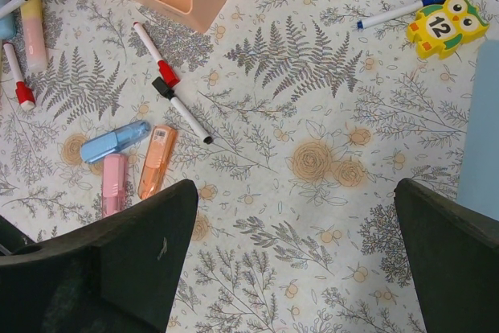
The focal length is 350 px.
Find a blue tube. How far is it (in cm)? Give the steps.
Location: (110, 143)
Endpoints: (81, 156), (150, 125)
Size in the image = √((150 - 81)² + (156 - 125)²) = 76 px
True size ≈ 8.8 cm
Distance = focal length · true size / size in the image = 350 · 8.8 / 76 = 40.5 cm
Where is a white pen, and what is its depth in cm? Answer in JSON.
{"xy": [160, 85], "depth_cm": 40.3}
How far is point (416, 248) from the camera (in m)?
0.124
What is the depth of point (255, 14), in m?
0.414
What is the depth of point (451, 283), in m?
0.096
